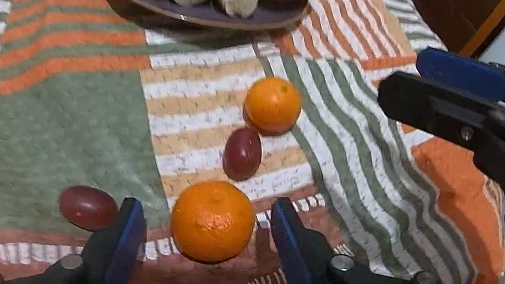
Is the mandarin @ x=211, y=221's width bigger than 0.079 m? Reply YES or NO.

NO

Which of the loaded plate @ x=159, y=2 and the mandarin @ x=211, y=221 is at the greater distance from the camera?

The loaded plate

